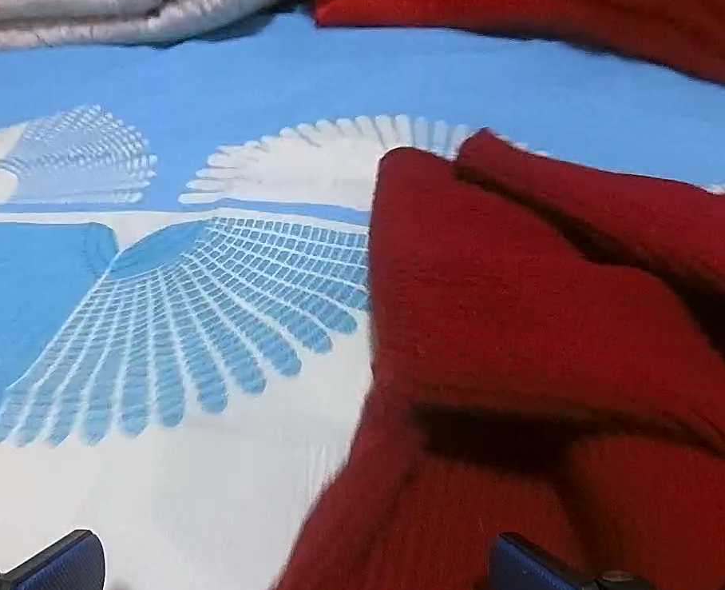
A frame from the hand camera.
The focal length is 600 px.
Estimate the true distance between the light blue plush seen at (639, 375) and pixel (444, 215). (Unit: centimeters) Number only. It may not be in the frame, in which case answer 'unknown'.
unknown
